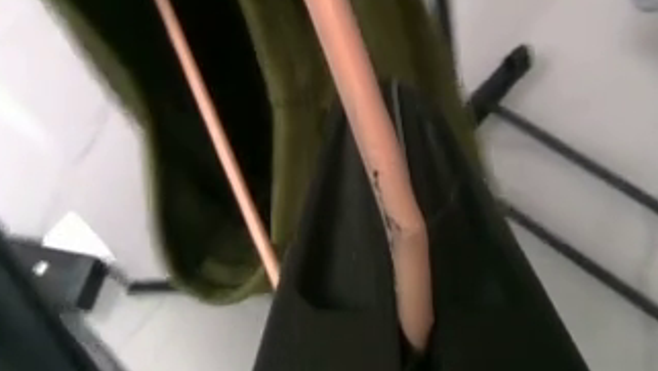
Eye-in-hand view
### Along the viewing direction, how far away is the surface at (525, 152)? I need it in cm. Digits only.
114.0

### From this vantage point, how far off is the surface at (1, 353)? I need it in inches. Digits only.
15.9

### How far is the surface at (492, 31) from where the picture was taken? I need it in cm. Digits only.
126.4

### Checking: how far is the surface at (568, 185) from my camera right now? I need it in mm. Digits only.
1099

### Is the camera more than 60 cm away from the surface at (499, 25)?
Yes.

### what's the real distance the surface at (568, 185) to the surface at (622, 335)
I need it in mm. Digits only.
248

